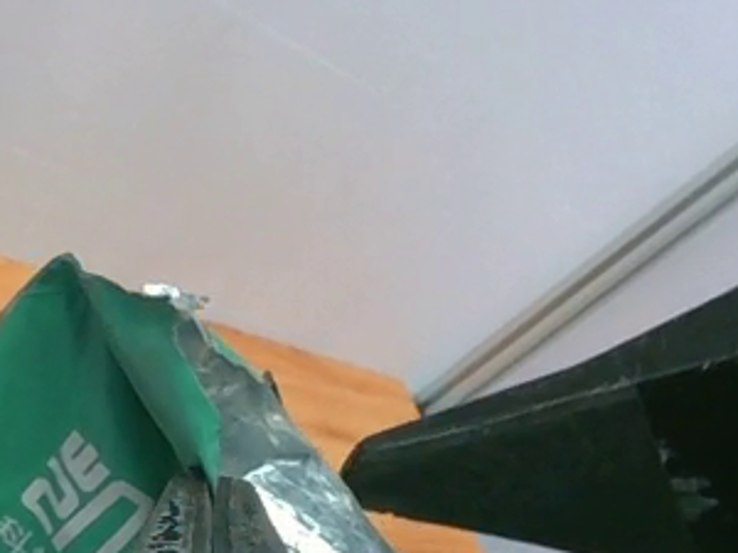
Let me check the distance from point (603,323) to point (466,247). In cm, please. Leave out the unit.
17

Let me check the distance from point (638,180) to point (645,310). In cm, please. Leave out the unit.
12

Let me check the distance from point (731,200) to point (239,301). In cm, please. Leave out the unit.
43

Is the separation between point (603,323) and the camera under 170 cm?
Yes.

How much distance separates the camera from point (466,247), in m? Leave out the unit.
0.91

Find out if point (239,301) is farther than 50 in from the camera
No.

